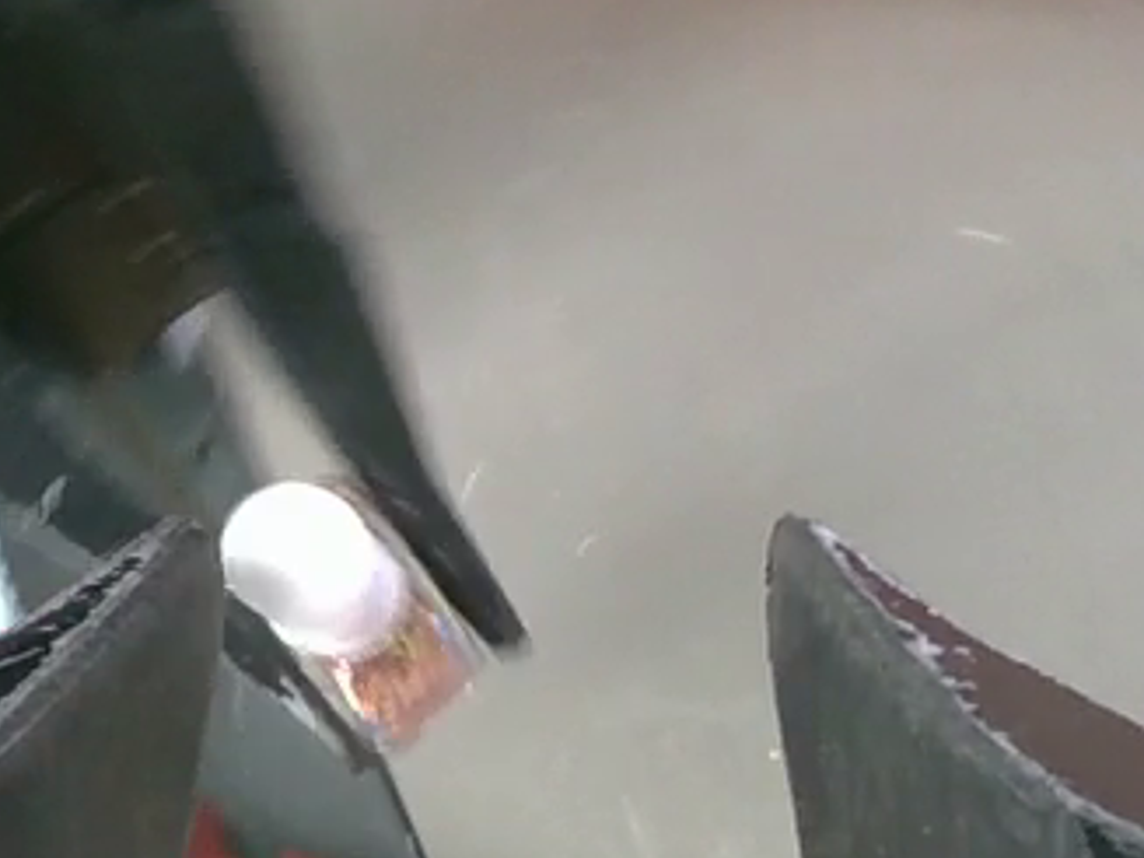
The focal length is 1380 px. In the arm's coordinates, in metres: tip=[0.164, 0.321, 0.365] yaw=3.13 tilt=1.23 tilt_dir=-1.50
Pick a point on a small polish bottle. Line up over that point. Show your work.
Small polish bottle: at (341, 593)
Where the gripper would land: (733, 757)
Offset right in the picture ≈ -0.021 m
Offset up in the picture ≈ -0.002 m
Picture right, in the arm's axes = (cos(yaw), sin(yaw)) = (cos(3.13), sin(3.13)) = (-1.000, 0.012)
Picture up, in the arm's axes = (-sin(yaw), cos(yaw)) = (-0.012, -1.000)
Move = offset right * picture right + offset up * picture up = -0.021 * (-1.000, 0.012) + (-0.002) * (-0.012, -1.000) = (0.021, 0.002) m
New position = tip + move = (0.164, 0.321) + (0.021, 0.002) = (0.185, 0.323) m
Length of the move = sqrt(0.021^2 + 0.002^2) = 0.021 m
Lined up already (within 0.02 m)? 0.021 >= 0.02, so no
